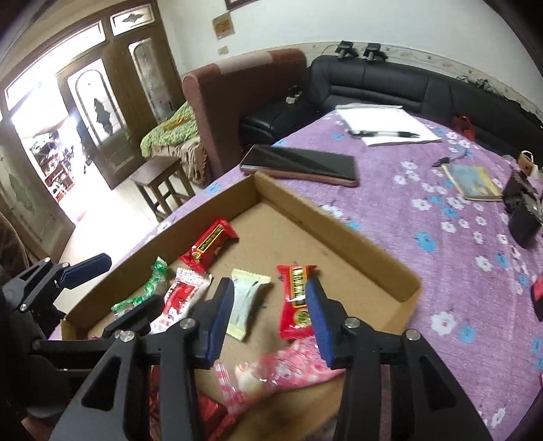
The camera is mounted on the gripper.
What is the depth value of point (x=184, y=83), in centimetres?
89.7 centimetres.

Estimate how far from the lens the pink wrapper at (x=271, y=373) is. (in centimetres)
11.1 centimetres.

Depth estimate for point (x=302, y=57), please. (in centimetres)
122.0 centimetres.

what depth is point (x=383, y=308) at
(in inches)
5.7 inches.

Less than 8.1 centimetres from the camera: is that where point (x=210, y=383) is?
No.

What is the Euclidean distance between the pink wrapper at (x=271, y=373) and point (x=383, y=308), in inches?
4.0 inches.

